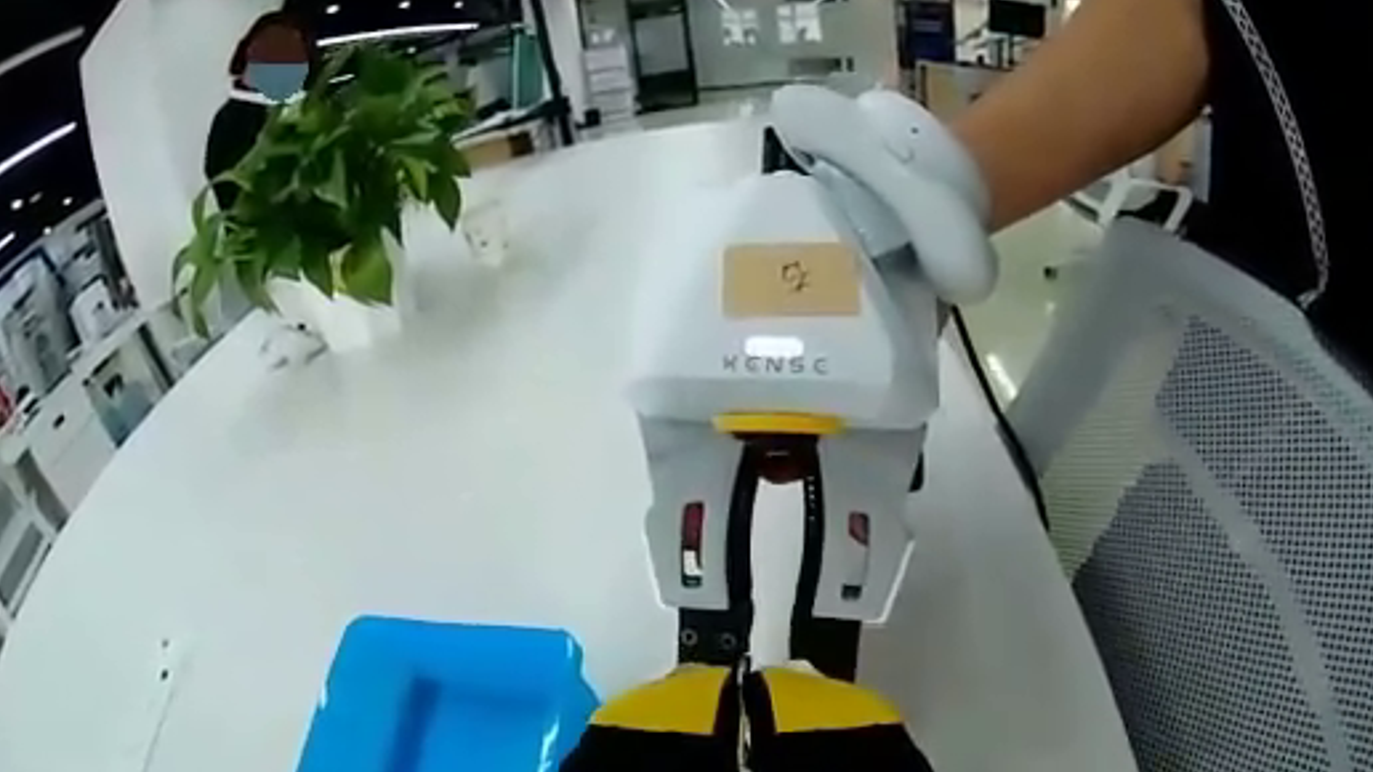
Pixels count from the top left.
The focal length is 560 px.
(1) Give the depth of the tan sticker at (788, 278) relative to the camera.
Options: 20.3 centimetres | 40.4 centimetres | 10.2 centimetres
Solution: 10.2 centimetres
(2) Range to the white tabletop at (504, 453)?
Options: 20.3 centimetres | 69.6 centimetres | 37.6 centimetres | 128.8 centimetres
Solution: 37.6 centimetres
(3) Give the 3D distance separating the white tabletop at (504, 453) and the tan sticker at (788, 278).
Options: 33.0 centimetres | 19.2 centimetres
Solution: 33.0 centimetres
